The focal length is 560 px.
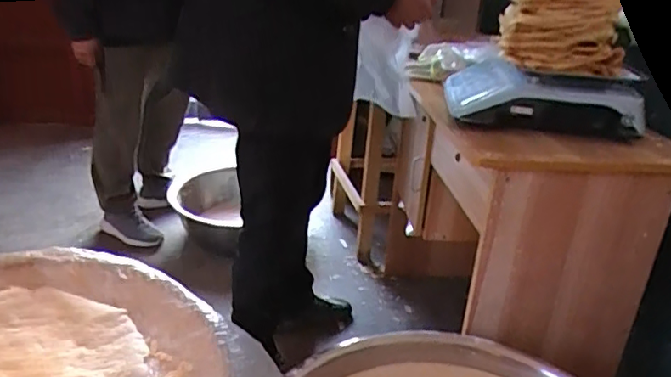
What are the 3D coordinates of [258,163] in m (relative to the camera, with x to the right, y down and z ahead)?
(-0.141, -0.046, 1.018)

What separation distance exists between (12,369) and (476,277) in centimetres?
82.5

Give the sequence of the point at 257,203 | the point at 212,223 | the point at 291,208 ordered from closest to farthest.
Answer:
the point at 257,203, the point at 291,208, the point at 212,223

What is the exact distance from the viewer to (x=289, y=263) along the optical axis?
1414mm

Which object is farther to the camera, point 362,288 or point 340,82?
point 362,288

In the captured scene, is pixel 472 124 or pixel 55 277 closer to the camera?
pixel 472 124

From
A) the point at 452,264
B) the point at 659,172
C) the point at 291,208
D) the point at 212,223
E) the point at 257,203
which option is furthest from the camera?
the point at 212,223

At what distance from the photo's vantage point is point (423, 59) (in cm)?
131.7

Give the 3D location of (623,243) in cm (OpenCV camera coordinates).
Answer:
(53.1, 10.1, 102.6)

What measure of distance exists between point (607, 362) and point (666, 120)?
505 mm

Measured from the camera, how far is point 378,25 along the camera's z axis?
101.6cm

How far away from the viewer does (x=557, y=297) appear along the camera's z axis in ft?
3.531

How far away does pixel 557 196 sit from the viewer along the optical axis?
958 millimetres

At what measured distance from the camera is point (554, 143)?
39.29 inches

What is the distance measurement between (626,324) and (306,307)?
820 millimetres

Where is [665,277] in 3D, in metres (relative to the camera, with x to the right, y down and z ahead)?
(0.714, 0.192, 1.205)

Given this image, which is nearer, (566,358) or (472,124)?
(472,124)

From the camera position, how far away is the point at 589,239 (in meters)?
1.019

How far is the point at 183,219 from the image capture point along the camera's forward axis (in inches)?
80.84

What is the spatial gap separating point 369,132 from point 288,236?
0.522m

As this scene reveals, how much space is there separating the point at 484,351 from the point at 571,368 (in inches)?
11.79

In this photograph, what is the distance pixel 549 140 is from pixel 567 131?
0.042 m

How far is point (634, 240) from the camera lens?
1026mm
